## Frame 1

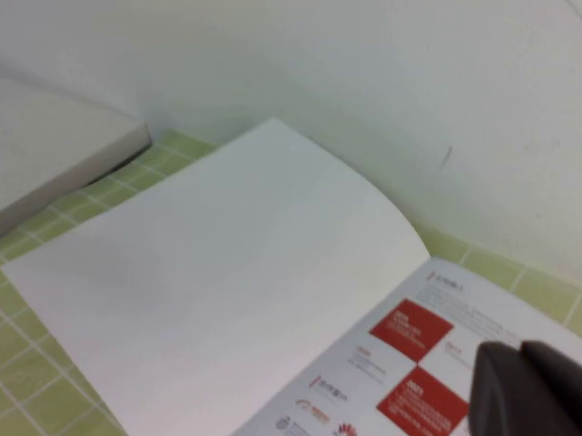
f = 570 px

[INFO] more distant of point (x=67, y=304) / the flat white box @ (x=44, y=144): the flat white box @ (x=44, y=144)
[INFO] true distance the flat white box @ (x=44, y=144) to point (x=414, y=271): 52 cm
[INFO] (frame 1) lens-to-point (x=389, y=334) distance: 45 cm
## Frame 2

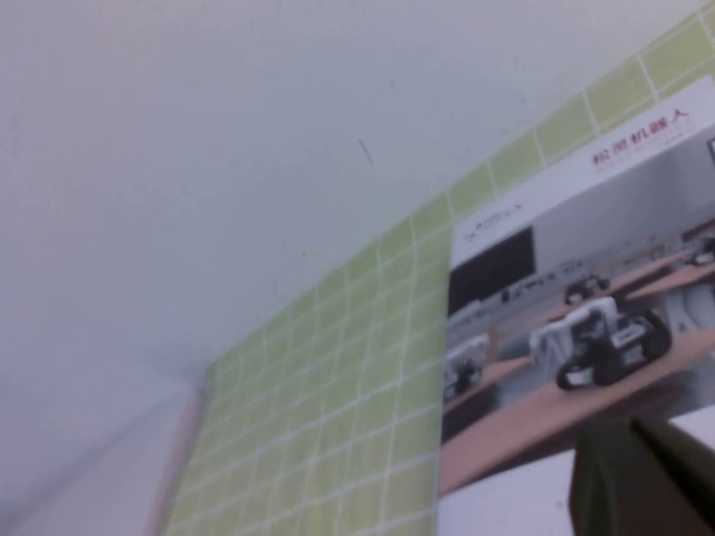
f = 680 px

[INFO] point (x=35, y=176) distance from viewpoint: 65 cm
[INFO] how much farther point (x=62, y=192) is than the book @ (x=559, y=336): 26 cm
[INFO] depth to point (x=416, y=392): 52 cm
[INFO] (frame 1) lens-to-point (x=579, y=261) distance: 48 cm
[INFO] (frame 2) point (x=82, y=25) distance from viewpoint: 54 cm
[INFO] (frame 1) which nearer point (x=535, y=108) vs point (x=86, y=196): point (x=535, y=108)
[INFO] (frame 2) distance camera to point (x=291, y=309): 79 cm
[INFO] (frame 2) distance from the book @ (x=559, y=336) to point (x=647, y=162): 14 cm
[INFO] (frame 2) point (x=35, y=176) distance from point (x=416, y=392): 42 cm
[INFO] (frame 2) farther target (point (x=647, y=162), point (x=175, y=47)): point (x=175, y=47)
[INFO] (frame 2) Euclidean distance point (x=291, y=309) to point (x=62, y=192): 27 cm
